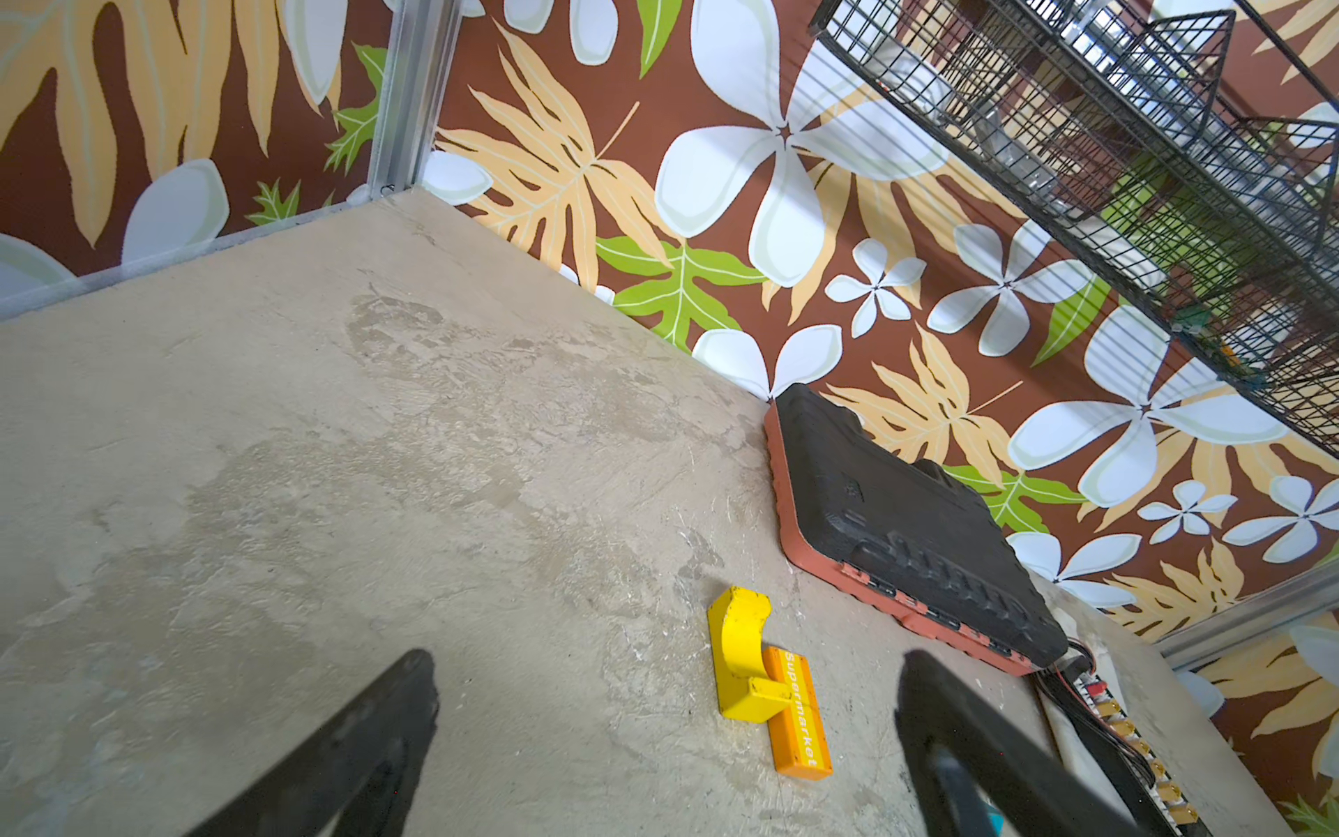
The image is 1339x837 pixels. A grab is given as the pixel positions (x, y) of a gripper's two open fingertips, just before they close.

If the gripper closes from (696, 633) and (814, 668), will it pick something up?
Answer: Yes

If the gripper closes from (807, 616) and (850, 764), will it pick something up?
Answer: No

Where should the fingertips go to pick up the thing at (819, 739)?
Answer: [[743, 740], [779, 644]]

